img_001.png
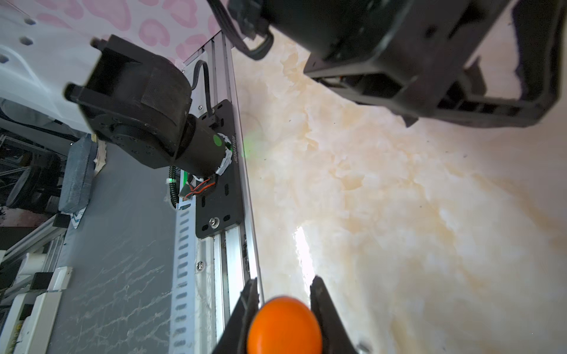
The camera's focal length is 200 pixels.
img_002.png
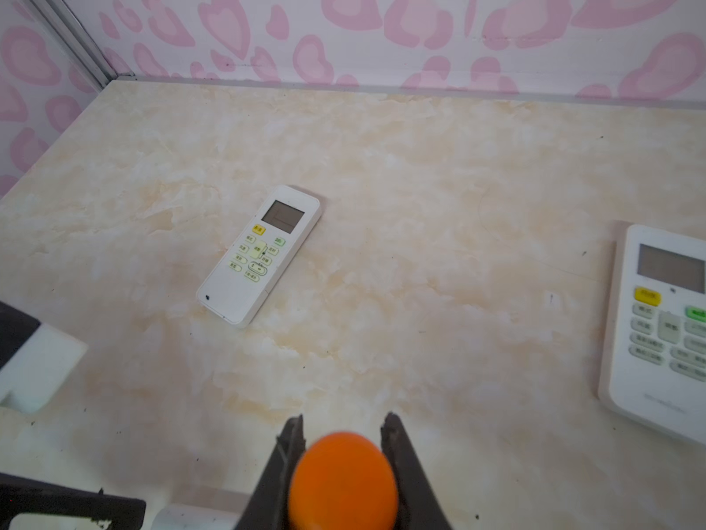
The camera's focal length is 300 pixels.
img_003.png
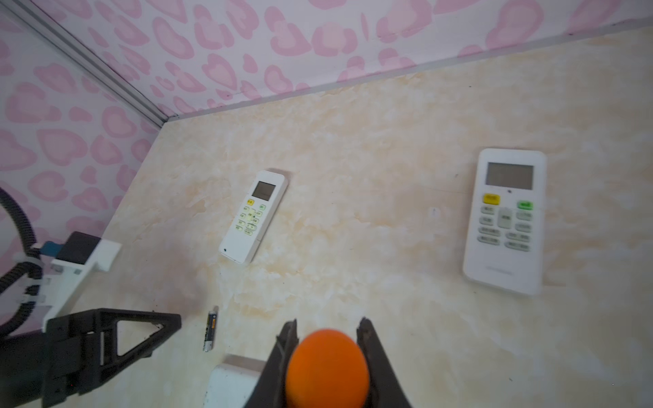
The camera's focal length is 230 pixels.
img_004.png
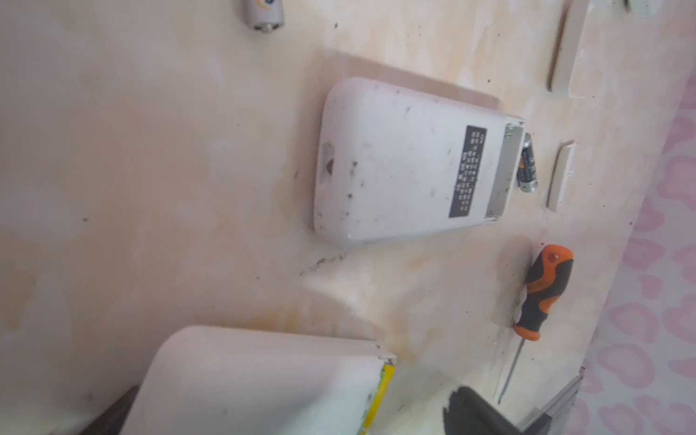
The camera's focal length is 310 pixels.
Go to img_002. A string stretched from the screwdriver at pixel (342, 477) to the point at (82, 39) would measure 0.705 metres.
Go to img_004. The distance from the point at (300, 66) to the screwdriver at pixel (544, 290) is 0.277 metres.
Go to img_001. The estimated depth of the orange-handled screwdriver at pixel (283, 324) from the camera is 0.065 metres.
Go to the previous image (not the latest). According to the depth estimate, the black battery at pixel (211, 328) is 0.290 metres from the camera.
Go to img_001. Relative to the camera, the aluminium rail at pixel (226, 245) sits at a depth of 0.235 metres.
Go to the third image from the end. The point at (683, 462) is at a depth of 0.181 metres.
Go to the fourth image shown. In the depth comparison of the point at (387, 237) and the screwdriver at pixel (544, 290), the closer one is the point at (387, 237).
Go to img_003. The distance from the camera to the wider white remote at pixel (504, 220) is 0.207 metres.
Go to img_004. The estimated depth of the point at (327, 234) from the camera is 0.109 metres.
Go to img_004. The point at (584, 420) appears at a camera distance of 0.685 metres.
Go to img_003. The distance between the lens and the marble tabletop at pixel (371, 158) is 0.311 metres.
